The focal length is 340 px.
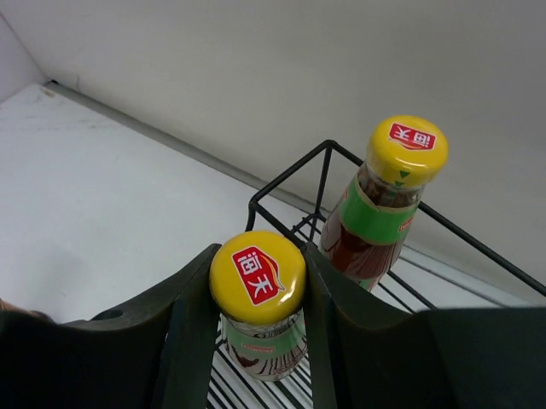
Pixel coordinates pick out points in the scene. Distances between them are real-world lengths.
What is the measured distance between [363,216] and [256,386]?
0.30 metres

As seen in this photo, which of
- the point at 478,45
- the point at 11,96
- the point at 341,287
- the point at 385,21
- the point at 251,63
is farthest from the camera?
the point at 11,96

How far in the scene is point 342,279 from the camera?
99 millimetres

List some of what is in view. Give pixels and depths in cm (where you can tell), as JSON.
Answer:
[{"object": "black wire rack", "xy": [281, 183]}, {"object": "yellow-capped sauce bottle", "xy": [258, 277], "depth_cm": 11.0}]

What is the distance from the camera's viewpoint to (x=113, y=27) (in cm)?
45.8

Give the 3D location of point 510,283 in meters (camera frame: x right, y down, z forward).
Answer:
(0.313, 0.101, 0.442)

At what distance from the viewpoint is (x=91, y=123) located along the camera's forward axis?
0.61 meters

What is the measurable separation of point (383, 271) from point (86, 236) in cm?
43.6

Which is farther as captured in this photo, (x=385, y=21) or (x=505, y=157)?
(x=505, y=157)

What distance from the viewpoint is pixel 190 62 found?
434mm

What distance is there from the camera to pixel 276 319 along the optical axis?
10.9 cm

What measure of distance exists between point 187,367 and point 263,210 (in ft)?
0.49

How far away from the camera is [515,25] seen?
0.24 m

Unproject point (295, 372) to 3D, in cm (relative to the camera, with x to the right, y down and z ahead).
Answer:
(2.4, 19.3, 39.0)

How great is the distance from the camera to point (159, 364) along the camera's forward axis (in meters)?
0.06

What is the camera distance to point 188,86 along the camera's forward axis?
47.2 centimetres

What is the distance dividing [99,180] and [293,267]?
1.703 feet

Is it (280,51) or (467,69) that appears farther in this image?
(280,51)
